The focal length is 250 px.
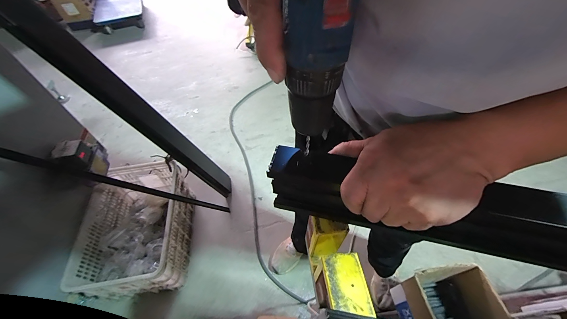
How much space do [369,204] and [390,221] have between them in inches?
1.03

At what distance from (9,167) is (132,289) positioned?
24.35 inches

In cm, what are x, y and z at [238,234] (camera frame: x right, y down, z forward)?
(-22.9, 38.0, 124.9)

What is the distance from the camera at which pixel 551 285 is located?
0.949 meters

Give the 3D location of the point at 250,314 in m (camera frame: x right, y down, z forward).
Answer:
(-0.137, 0.647, 1.028)

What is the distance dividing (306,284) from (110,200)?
1029 millimetres

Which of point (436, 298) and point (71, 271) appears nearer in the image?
point (436, 298)

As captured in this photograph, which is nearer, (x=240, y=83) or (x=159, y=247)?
(x=159, y=247)

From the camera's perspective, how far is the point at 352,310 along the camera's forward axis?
10.21 inches

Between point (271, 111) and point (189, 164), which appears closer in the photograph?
point (189, 164)

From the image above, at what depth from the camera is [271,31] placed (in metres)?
0.163

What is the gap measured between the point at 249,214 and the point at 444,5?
125.6 centimetres

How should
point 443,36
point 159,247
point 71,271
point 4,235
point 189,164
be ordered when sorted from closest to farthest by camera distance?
point 443,36 → point 4,235 → point 71,271 → point 159,247 → point 189,164

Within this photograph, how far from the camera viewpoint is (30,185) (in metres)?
0.799

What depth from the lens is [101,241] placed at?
1082 mm

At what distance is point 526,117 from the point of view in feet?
0.624

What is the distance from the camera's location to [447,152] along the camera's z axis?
207 mm

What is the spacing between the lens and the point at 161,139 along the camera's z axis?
123.1 centimetres

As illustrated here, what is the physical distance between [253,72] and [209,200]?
118.0 centimetres

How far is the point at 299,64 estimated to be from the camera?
0.171 meters

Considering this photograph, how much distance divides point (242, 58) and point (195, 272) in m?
1.742

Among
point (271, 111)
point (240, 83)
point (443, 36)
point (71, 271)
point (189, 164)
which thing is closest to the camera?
point (443, 36)

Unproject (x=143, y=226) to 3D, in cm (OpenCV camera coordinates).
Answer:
(-68.9, 32.9, 120.7)
